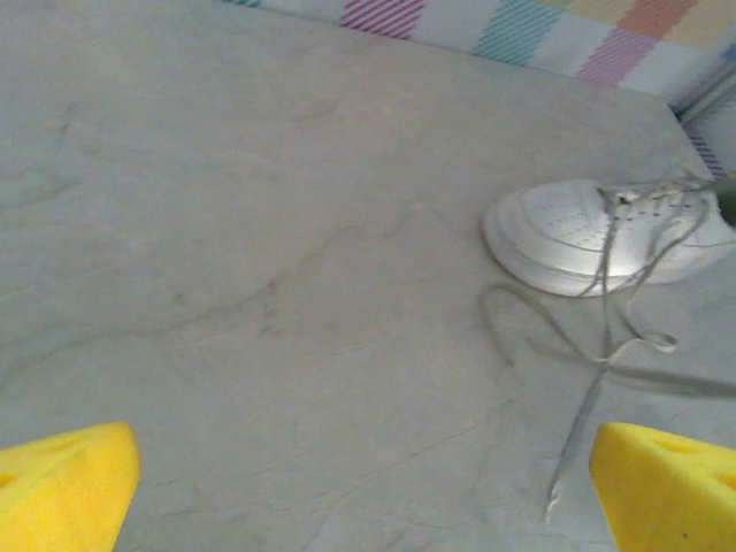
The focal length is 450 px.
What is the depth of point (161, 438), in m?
0.255
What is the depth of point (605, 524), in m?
0.326
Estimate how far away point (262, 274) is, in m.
0.325
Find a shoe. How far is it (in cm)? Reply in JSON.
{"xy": [576, 238], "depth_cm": 38.8}
